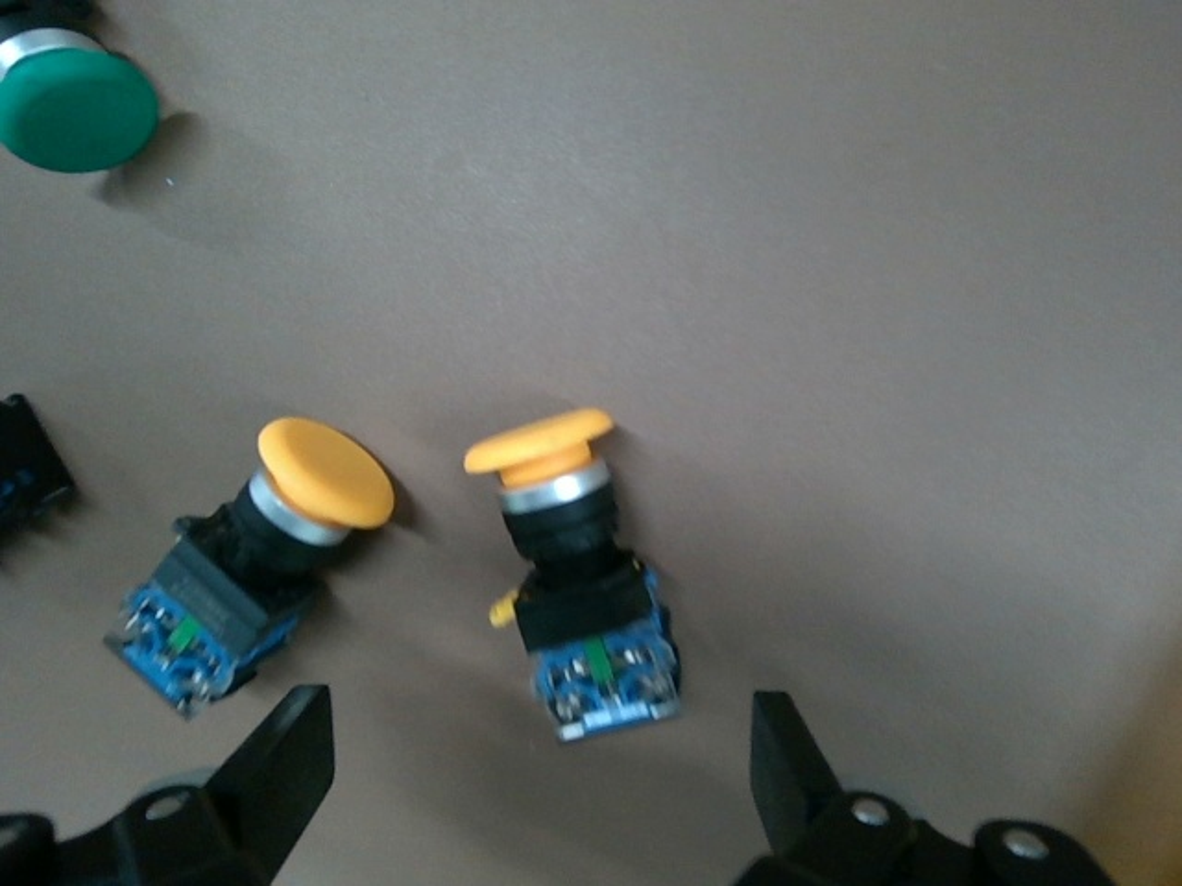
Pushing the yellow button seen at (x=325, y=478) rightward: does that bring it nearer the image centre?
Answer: yes
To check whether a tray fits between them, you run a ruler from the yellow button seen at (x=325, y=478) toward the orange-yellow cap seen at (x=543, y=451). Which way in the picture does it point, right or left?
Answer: right
